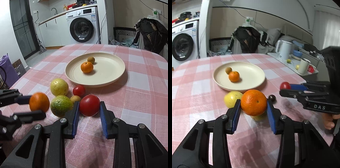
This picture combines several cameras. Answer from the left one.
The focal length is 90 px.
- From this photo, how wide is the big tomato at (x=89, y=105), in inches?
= 1.1
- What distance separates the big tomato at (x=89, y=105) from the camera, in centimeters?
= 10.6
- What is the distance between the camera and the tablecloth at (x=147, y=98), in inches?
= 7.0
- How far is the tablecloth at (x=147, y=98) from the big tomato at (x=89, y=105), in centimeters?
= 16.5
